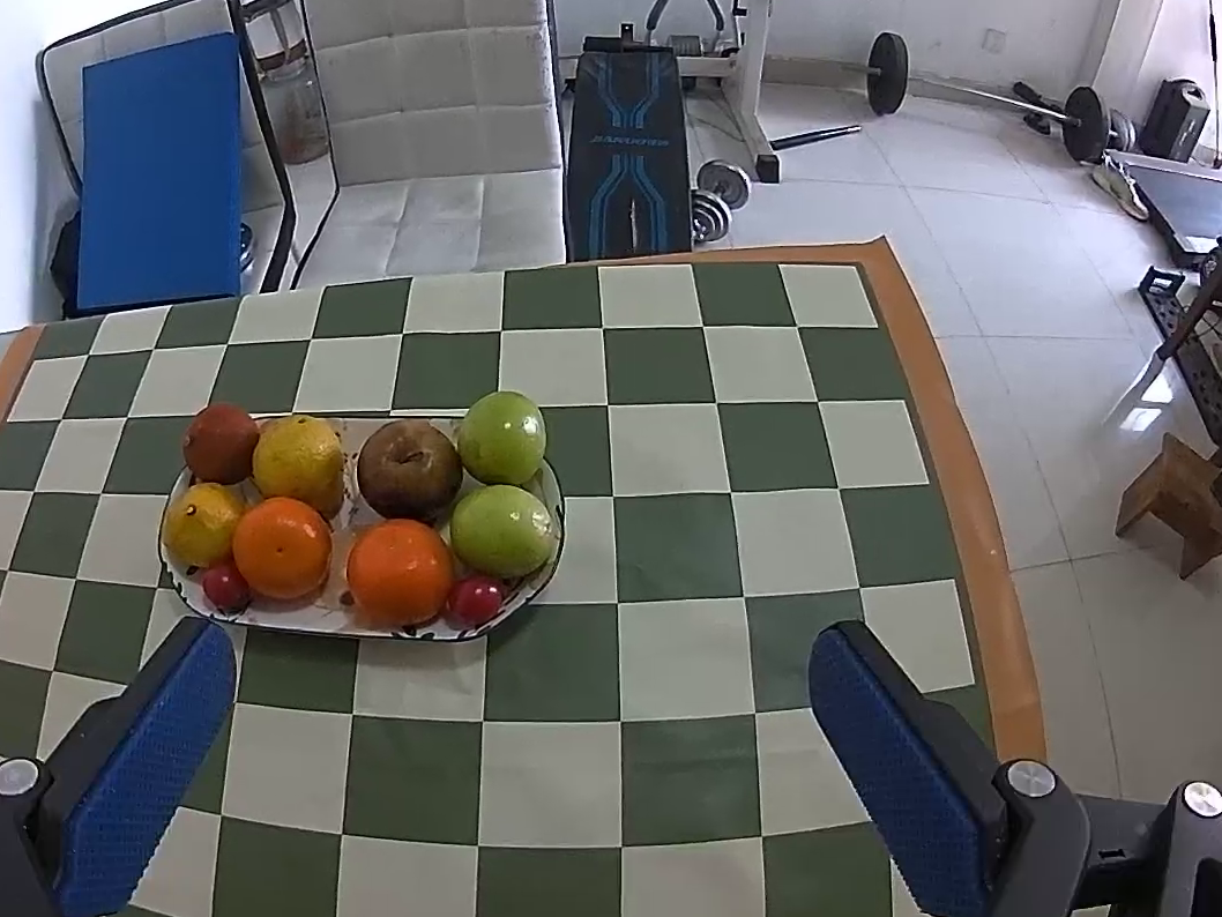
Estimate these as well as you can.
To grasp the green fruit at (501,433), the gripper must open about 5.2 cm.
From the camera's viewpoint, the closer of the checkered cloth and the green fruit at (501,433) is the checkered cloth.
